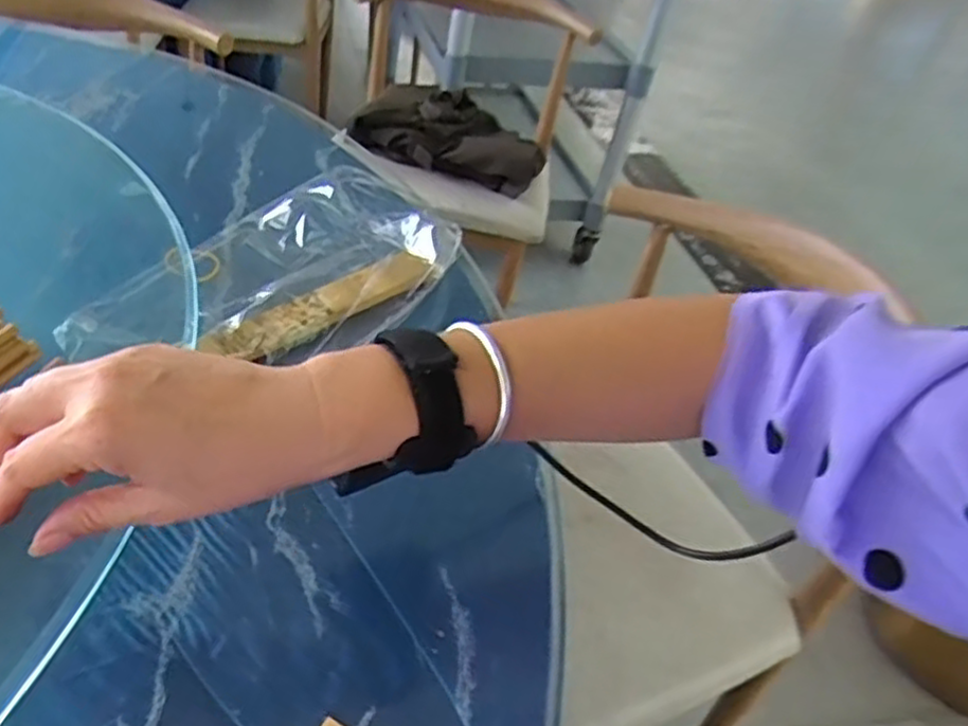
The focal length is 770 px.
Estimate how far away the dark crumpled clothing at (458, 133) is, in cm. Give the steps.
Endpoints: (360, 107), (545, 164)
Real span ≈ 35.9 cm
Apparent span = √((545 − 360)² + (164 − 107)²) = 194 px
Depth = focal length × real span ÷ apparent span = 770 × 35.9 ÷ 194 = 142.5 cm
